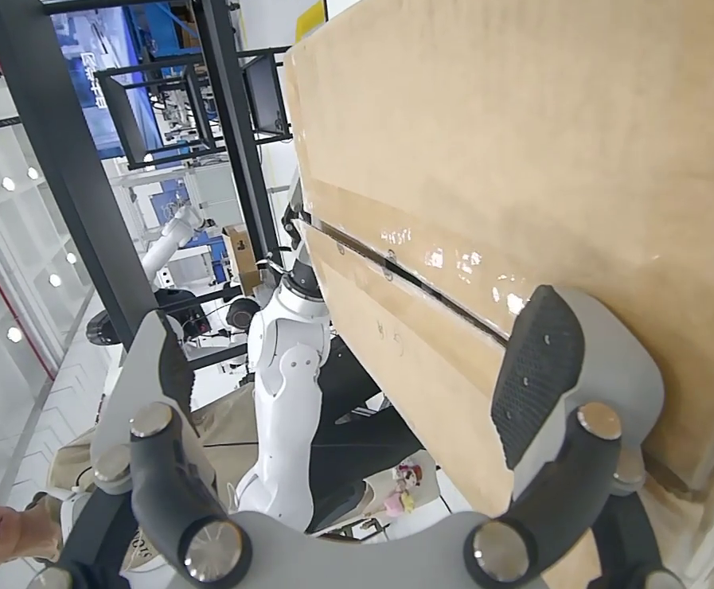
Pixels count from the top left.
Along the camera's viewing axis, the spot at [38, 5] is 670mm out.
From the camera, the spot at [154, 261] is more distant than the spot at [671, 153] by 1716mm.
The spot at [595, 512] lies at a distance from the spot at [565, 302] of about 42mm.
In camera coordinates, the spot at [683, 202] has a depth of 64mm.
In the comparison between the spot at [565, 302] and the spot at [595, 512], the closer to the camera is the spot at [595, 512].
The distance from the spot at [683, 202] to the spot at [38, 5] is 1048mm.
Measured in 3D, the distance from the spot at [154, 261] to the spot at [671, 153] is 1988mm.
